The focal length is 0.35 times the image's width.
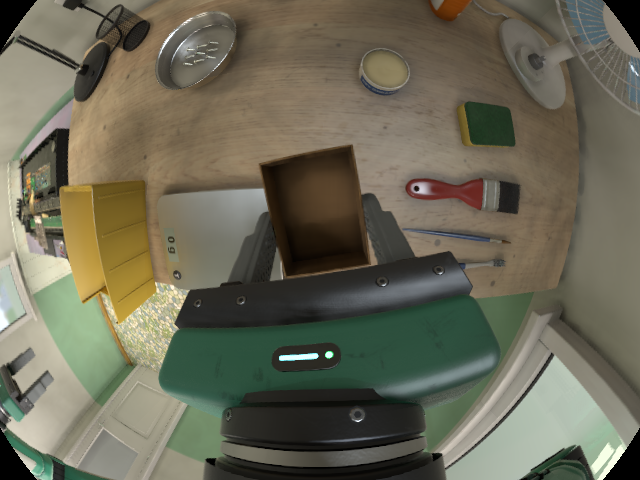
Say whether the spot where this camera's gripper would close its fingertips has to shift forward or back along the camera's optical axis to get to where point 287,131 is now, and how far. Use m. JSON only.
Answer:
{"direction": "forward", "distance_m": 0.118}

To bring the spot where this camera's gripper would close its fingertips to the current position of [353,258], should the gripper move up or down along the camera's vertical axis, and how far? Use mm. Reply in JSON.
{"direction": "down", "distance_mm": 34}

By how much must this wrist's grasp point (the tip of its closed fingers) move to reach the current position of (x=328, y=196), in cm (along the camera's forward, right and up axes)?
(0.8, 0.8, 1.4)

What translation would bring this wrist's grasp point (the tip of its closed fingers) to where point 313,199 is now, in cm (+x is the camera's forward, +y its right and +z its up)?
(0.9, -0.4, 1.2)

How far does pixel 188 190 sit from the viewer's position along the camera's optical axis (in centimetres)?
31.1

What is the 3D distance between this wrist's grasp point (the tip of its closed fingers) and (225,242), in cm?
20.5

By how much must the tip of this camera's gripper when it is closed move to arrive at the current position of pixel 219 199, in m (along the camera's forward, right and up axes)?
(0.131, -0.143, 0.039)

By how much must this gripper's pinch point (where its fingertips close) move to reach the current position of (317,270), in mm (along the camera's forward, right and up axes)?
(-2, -1, -42)

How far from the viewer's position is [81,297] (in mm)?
257

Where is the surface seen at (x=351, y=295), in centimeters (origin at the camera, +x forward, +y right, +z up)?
(7.0, 1.0, -1.8)

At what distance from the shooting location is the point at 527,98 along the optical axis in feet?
0.74

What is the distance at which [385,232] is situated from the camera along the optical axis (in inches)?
4.42

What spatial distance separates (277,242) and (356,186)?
6.7cm

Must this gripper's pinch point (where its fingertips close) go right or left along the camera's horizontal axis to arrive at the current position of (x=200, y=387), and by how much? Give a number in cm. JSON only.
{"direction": "left", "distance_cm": 3.4}

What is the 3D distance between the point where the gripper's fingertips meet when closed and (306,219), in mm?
17

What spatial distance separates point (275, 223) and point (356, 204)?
0.06 metres

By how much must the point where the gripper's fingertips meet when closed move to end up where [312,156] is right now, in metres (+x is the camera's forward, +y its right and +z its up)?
(-0.007, -0.004, 0.042)

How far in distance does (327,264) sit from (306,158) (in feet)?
0.27

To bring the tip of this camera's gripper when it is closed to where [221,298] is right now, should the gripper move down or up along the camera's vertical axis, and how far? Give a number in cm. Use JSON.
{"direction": "down", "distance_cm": 4.2}

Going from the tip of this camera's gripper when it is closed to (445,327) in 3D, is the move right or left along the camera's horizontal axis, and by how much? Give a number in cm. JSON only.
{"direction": "right", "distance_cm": 3.6}
